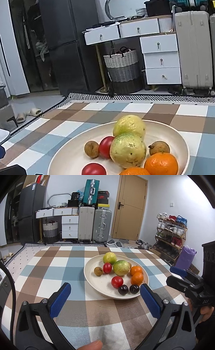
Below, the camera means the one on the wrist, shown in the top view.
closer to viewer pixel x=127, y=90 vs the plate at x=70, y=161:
The plate at x=70, y=161.
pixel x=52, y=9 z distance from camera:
225 cm.
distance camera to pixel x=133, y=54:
210 cm.
